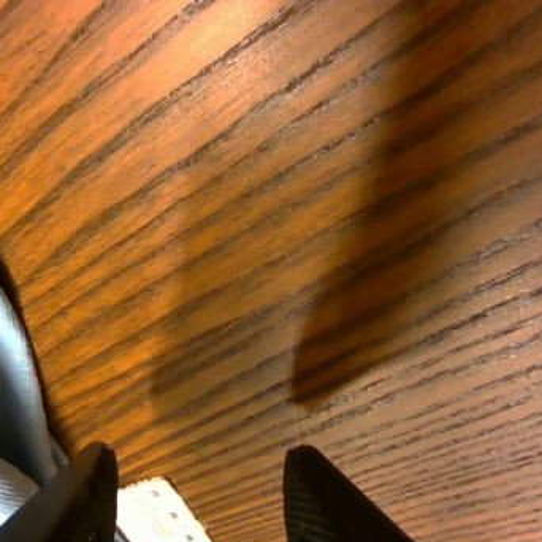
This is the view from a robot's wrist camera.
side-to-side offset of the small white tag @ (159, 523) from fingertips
Left 10 millimeters
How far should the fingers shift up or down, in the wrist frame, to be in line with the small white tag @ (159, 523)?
Down 44 millimeters
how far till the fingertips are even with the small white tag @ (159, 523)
25 millimeters
